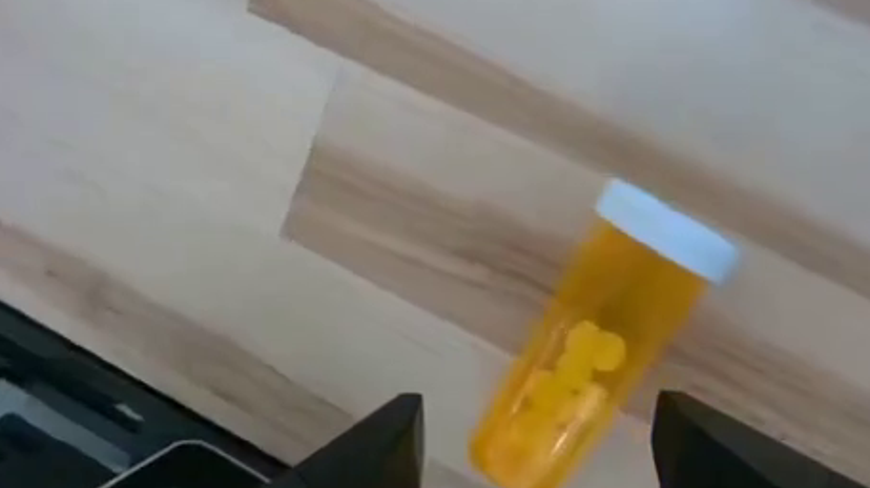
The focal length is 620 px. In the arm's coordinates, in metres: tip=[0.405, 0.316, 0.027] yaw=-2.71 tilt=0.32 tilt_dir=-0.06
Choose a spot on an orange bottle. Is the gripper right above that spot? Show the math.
Orange bottle: at (600, 357)
Where the gripper would land: (549, 403)
Offset right in the image ≈ 0.009 m
Offset up in the image ≈ 0.009 m
Image right, in the arm's axes = (cos(yaw), sin(yaw)) = (cos(-2.71), sin(-2.71)) = (-0.908, -0.418)
Image up, in the arm's axes = (-sin(yaw), cos(yaw)) = (0.418, -0.908)
Move = offset right × image right + offset up × image up = 0.009 × (-0.908, -0.418) + 0.009 × (0.418, -0.908) = (-0.004, -0.012) m
Goal = tip + move = (0.405, 0.316) + (-0.004, -0.012) = (0.401, 0.304) m
Length of the move = √((-0.004)² + (-0.012)²) = 0.013 m
Lined up (within 0.02 m)? 0.013 < 0.02, so yes
